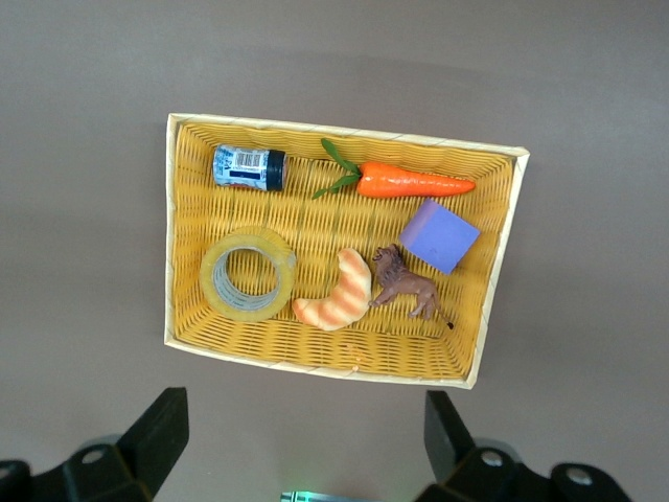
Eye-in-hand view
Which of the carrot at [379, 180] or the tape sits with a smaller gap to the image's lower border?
The tape.

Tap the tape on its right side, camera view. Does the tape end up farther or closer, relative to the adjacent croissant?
Farther.

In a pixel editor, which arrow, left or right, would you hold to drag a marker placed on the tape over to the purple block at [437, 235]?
Right.

